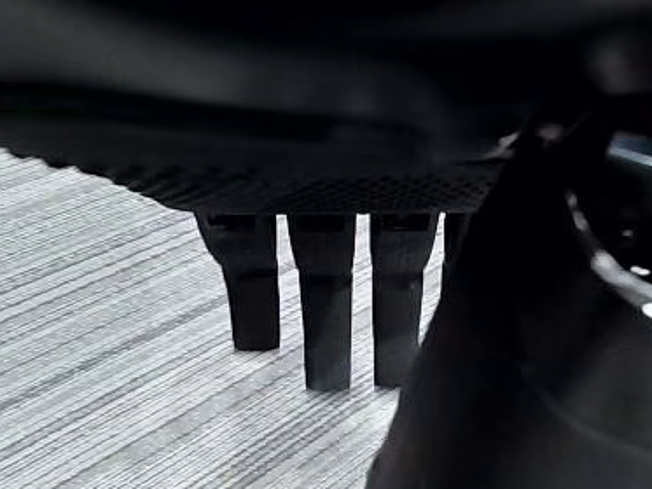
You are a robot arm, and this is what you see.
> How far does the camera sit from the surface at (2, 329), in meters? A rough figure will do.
Close to 0.60m.
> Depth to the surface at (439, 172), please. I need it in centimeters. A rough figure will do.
Close to 8cm.
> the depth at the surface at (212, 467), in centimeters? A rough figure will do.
I'd say 58cm.
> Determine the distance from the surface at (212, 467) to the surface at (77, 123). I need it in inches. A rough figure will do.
I'd say 23in.
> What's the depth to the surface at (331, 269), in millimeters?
I'd say 154mm.
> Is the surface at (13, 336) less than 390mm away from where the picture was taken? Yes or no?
no
